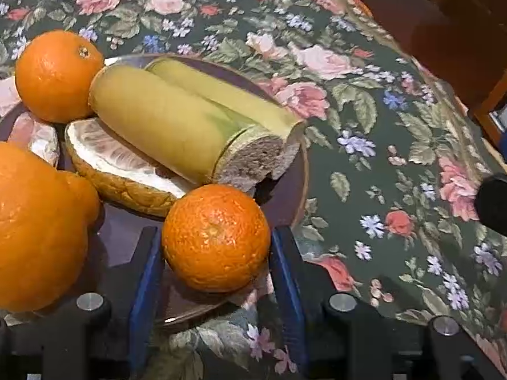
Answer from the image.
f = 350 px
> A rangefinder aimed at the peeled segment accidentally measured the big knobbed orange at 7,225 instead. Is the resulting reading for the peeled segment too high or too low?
too low
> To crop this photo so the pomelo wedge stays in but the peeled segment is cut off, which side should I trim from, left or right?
left
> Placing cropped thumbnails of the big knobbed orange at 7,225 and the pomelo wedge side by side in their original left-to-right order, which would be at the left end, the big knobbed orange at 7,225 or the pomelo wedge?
the big knobbed orange
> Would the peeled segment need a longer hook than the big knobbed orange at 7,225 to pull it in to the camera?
yes
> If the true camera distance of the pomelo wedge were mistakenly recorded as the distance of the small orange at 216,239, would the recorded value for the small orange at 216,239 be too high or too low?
too high
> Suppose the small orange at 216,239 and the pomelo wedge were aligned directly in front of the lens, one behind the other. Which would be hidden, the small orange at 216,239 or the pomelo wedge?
the pomelo wedge
